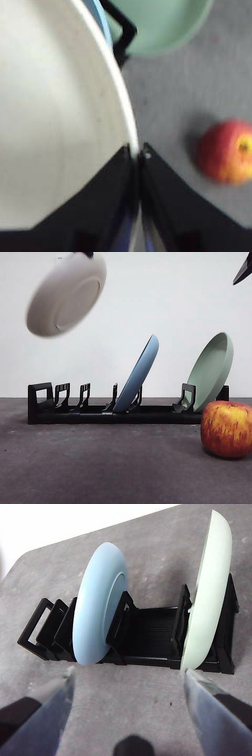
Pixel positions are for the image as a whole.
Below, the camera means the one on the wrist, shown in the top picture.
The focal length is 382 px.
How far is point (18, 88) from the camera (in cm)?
16.1
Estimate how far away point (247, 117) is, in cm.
52.2
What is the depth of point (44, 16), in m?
0.152
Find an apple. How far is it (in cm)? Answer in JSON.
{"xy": [231, 151], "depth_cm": 41.7}
